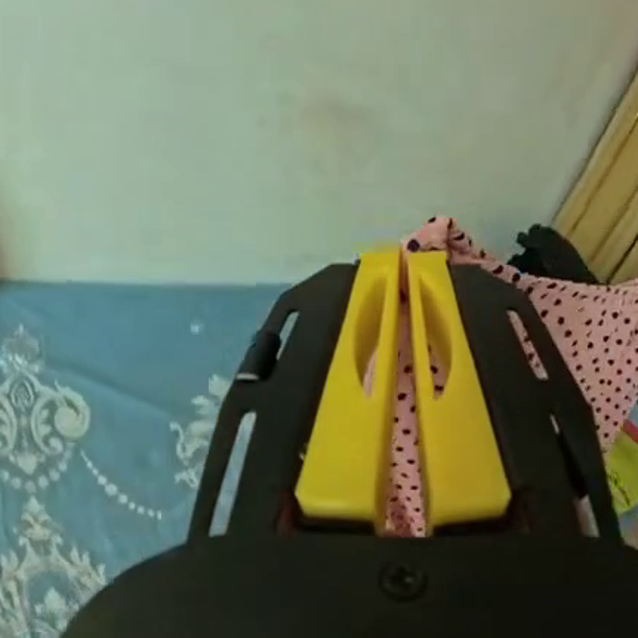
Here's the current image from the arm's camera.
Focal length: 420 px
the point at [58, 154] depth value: 30.0 in
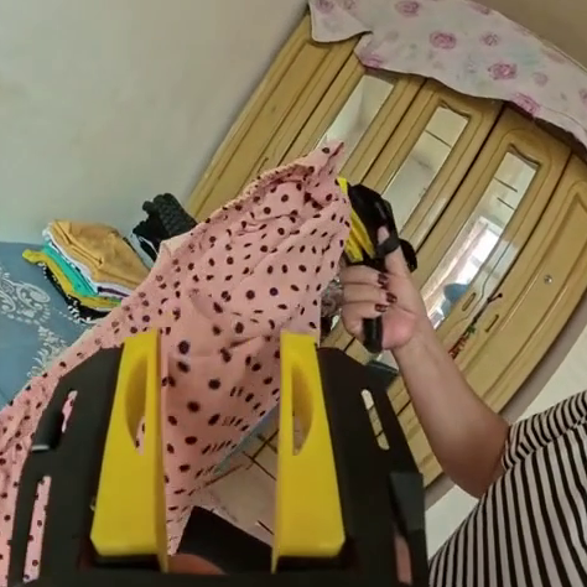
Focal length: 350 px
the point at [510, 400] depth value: 61.7 in
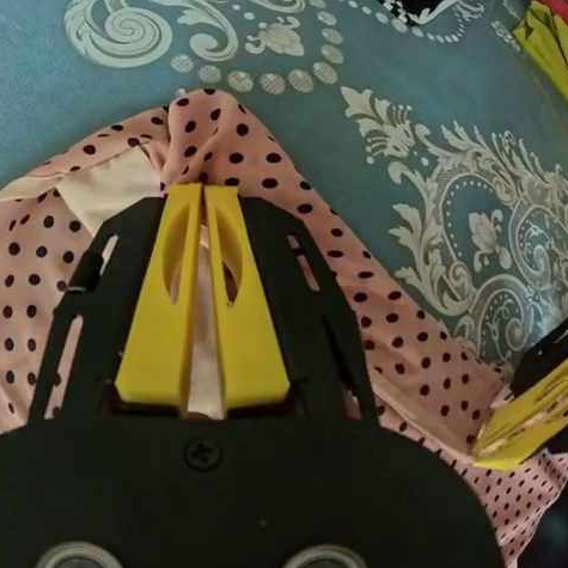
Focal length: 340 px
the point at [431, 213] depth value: 10.7 in
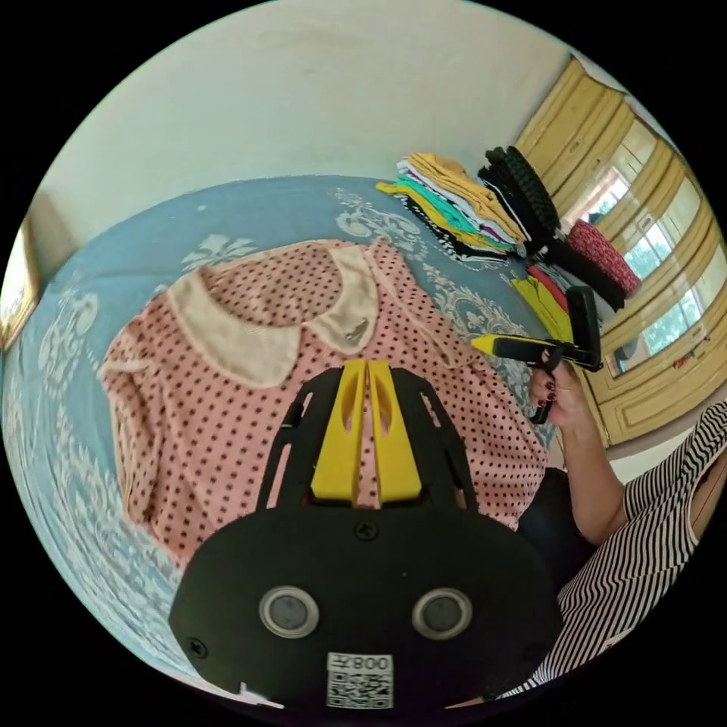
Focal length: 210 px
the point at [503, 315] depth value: 20.1 in
